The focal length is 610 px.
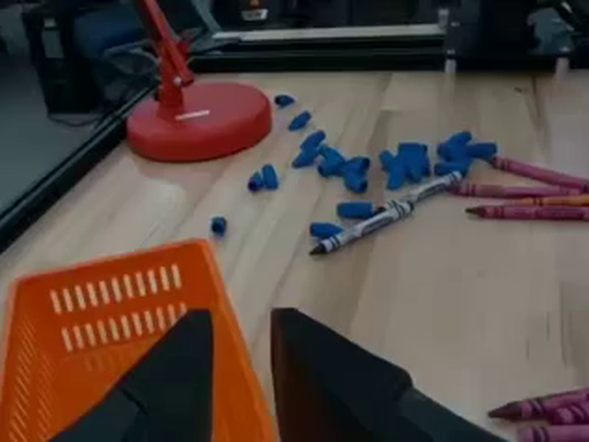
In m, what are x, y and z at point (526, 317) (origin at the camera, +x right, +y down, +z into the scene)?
(0.127, 0.054, 0.358)

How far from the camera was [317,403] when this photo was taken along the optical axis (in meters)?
0.081

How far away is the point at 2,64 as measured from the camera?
3.504 meters

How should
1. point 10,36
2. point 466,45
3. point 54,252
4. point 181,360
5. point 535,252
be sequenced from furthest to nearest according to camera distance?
point 10,36
point 466,45
point 54,252
point 535,252
point 181,360

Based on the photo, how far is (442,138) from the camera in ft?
1.826

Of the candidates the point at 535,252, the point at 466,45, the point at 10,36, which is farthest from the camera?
the point at 10,36

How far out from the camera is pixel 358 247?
0.425 metres

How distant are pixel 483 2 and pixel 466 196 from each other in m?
0.297

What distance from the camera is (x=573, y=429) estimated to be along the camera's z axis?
0.287 meters

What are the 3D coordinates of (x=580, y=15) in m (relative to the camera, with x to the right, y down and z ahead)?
(0.300, -0.219, 0.702)

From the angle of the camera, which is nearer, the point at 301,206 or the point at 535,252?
the point at 535,252

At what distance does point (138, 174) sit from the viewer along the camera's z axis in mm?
542

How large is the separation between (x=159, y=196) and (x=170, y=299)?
183 mm

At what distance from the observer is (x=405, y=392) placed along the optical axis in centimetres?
7.4

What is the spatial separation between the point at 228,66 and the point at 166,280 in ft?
1.638

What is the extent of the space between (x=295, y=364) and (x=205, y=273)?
0.243 metres

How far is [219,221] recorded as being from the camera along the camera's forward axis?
446 mm

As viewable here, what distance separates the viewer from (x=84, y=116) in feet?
8.851

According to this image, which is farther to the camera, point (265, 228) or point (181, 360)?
point (265, 228)

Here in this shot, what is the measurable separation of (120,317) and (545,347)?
229 millimetres

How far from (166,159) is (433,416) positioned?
0.514m

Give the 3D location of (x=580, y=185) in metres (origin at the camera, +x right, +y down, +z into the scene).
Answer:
(0.201, -0.025, 0.467)
